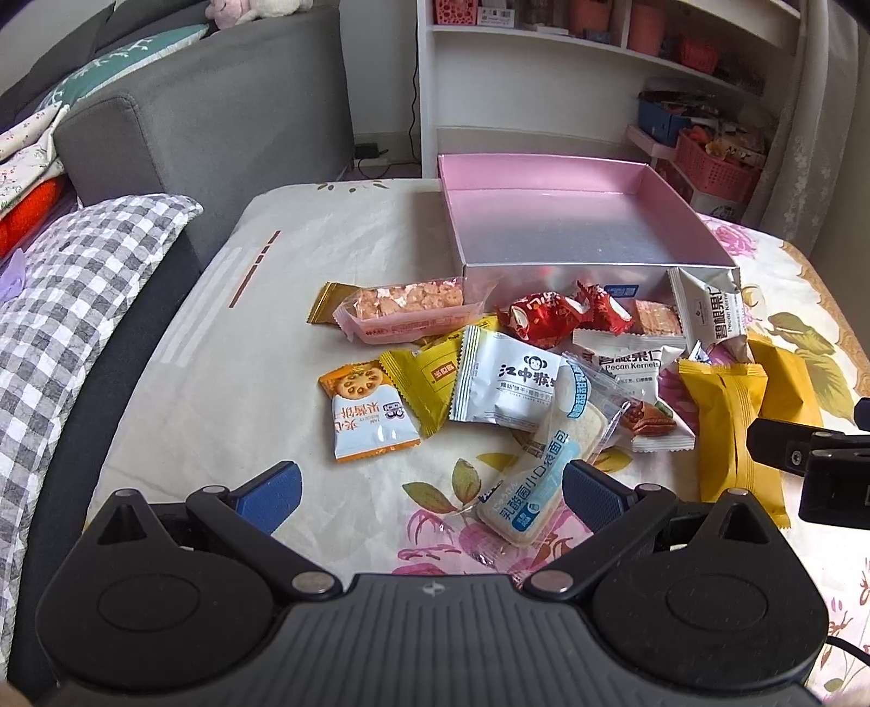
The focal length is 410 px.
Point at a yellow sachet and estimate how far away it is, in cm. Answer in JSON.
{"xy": [424, 376], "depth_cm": 24.7}
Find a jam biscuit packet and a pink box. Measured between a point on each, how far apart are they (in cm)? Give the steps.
Jam biscuit packet: pixel (373, 423), depth ≈ 23.6 cm
Pink box: pixel (533, 222), depth ≈ 37.4 cm
Offset in the image plane ≈ 22.3 cm
Depth offset = 37.4 - 23.6 = 13.8 cm
Distance = √(offset in the image plane² + depth offset²) = √(22.3² + 13.8²) = 26.2 cm
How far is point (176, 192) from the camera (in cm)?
38.9
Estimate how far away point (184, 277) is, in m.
0.42
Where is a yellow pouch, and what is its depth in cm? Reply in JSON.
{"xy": [726, 394], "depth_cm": 19.9}
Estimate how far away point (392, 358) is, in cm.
26.5
